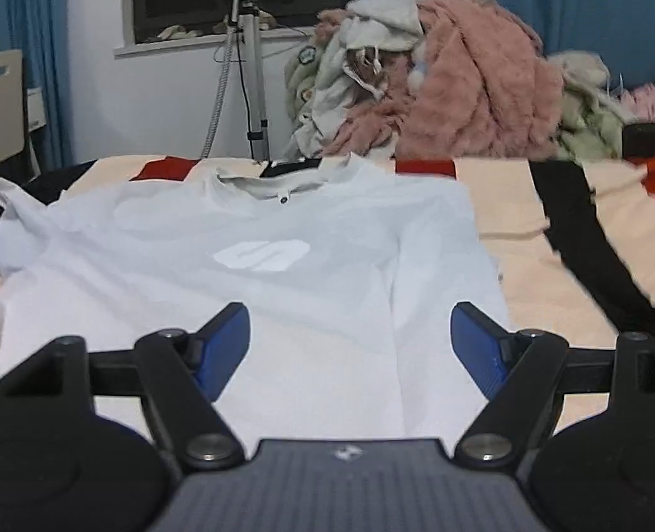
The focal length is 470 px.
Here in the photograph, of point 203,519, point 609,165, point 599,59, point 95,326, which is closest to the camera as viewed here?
point 203,519

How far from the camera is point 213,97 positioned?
67.49 inches

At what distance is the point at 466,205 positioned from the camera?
0.539m

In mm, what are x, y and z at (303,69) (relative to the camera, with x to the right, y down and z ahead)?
(-84, -636, 1432)

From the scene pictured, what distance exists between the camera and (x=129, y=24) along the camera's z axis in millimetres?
1633

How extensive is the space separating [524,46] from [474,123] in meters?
0.319

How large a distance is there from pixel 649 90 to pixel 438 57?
2.933ft

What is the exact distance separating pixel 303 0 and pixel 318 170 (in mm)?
1333

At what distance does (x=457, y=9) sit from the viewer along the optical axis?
1089 millimetres

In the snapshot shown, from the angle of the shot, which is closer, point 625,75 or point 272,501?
point 272,501

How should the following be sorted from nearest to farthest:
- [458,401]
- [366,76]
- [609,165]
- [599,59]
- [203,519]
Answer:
[203,519], [458,401], [609,165], [366,76], [599,59]

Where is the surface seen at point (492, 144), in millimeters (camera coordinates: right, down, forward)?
(427, -309, 1131)

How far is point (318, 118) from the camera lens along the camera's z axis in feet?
4.270

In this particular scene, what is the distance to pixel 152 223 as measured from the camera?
54.7 cm

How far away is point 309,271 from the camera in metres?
0.443

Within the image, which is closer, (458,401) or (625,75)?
(458,401)

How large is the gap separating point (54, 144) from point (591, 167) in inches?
77.20

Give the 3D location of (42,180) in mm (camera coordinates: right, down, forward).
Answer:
(-475, -125, 667)

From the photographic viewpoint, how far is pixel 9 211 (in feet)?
1.692

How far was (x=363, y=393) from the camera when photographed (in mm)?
303

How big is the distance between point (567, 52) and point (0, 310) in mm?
1774

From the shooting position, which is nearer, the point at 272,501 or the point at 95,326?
the point at 272,501

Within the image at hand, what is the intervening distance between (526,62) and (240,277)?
108.1 cm
